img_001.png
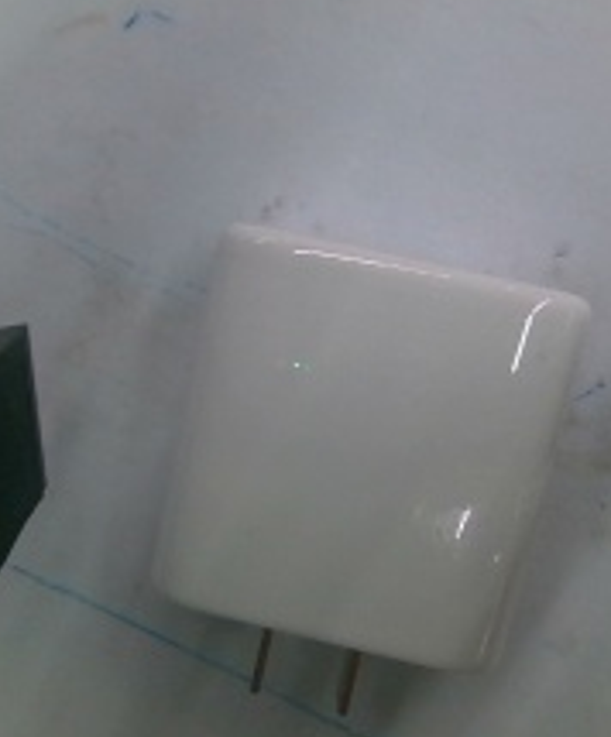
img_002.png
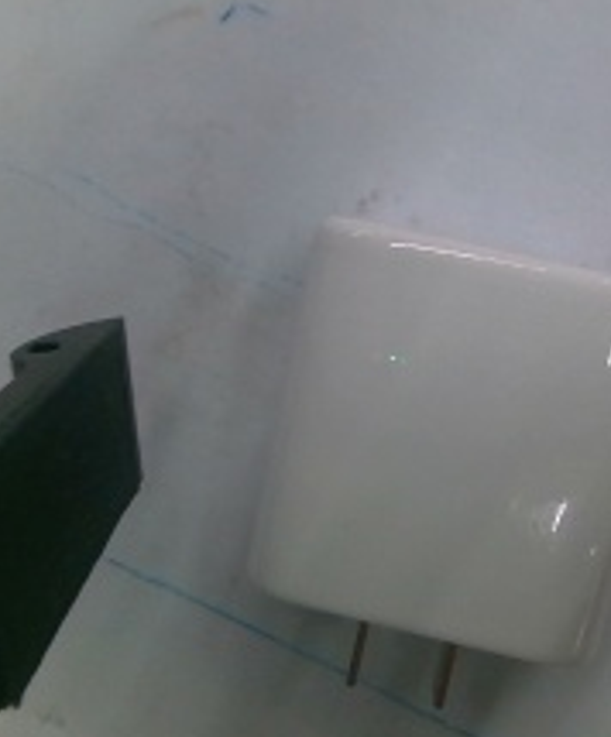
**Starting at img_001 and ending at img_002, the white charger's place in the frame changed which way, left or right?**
right

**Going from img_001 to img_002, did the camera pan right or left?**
left

